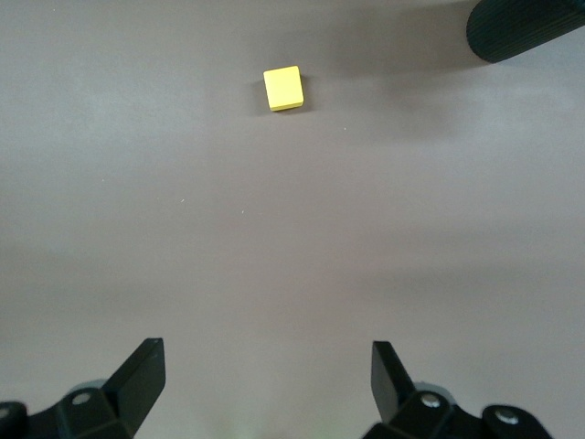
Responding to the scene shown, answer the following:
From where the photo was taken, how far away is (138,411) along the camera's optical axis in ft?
0.420

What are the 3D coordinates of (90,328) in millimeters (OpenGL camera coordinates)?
(-357, -189, -614)

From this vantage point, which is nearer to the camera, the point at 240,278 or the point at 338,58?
the point at 338,58

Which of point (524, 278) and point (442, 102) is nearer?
point (442, 102)

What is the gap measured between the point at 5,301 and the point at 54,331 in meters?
0.094

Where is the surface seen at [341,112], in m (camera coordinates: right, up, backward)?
(0.073, 0.170, -0.553)

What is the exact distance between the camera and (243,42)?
0.532 m

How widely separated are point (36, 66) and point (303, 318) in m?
0.582

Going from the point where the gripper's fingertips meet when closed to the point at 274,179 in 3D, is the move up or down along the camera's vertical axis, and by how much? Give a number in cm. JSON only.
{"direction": "up", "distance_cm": 12.6}

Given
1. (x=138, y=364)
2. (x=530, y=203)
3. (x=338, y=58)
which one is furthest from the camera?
(x=530, y=203)

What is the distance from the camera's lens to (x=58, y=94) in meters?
0.541

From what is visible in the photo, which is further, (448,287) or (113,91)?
(448,287)

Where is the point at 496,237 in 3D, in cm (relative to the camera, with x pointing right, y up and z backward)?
(34.1, -2.8, -59.3)

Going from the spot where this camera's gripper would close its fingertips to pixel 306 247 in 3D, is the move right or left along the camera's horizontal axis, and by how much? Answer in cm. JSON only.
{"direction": "right", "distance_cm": 3.1}

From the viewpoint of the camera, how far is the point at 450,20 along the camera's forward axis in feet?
1.737

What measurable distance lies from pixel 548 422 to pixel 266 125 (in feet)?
2.457

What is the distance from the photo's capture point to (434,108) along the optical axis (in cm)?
55.3

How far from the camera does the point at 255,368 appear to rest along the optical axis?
2.076 feet

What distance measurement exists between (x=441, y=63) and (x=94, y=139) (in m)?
0.554

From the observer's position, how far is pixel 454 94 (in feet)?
1.803

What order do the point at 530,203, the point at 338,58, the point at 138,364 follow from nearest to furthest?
the point at 138,364 < the point at 338,58 < the point at 530,203

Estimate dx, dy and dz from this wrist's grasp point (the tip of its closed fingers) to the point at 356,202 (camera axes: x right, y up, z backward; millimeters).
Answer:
(112, 90, -415)

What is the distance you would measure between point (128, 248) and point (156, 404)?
298 millimetres

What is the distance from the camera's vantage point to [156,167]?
564 millimetres

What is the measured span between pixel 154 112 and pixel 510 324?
701 mm

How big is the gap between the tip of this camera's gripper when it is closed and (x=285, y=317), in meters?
0.464

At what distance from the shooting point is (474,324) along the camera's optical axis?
62.1 centimetres
